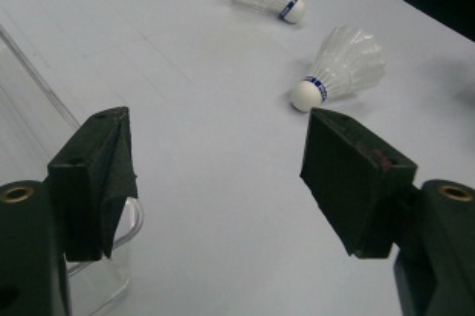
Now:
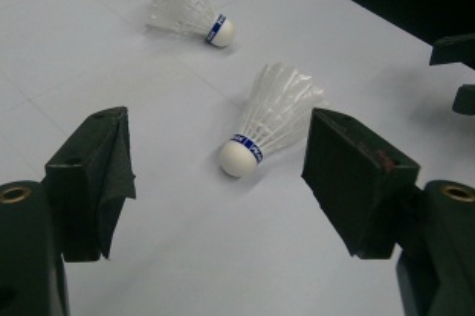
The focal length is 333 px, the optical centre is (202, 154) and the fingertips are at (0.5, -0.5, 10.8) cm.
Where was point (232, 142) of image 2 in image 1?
[304, 82]
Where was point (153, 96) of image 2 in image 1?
[236, 49]
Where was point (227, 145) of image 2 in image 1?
[298, 84]
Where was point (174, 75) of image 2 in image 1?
[253, 37]
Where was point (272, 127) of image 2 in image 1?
[337, 73]
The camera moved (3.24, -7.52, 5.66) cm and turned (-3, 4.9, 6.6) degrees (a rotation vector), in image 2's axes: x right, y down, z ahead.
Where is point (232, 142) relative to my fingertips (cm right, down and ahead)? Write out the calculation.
Match in image 1: (304, 82)
Lens distortion: small
With the camera's turn undone = (304, 82) rotated by (3, -4.9, -6.6) degrees = (265, 56)
Parallax in y = 56 − 142 = -86 px
Pixels from centre = 56 − 154 = -98 px
Depth = (focal length × move down − pixels from centre × move ahead) ÷ parallax = (333 × (-7.52) − (-98) × 5.66) ÷ (-86) = (-2504.16 − (-554.68)) ÷ (-86) = -1949.48 ÷ (-86) = 22.7 cm
Right of the camera = (x − centre x) × depth ÷ focal length = (232 − 202) × 22.7 ÷ 333 = 2.0 cm
Down from the camera = (y − centre y) × depth ÷ focal length = (142 − 154) × 22.7 ÷ 333 = -0.8 cm
Offset = (right, down, depth) − fingertips = (2.0, -0.8, 22.7) − (0.5, -0.5, 10.8) = (1.5, -0.3, 11.9) cm
Between the fingers? no
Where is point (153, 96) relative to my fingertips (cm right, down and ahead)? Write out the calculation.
Match in image 1: (236, 49)
Lens distortion: small
With the camera's turn undone = (236, 49) rotated by (3, -4.9, -6.6) degrees = (194, 28)
Parallax in y = 28 − 96 = -68 px
Pixels from centre = 28 − 154 = -126 px
Depth = (focal length × move down − pixels from centre × move ahead) ÷ parallax = (333 × (-7.52) − (-126) × 5.66) ÷ (-68) = (-2504.16 − (-713.16)) ÷ (-68) = -1791 ÷ (-68) = 26.3 cm
Right of the camera = (x − centre x) × depth ÷ focal length = (153 − 202) × 26.3 ÷ 333 = -3.9 cm
Down from the camera = (y − centre y) × depth ÷ focal length = (96 − 154) × 26.3 ÷ 333 = -4.6 cm
Offset = (right, down, depth) − fingertips = (-3.9, -4.6, 26.3) − (0.5, -0.5, 10.8) = (-4.4, -4.1, 15.5) cm
Between the fingers? no
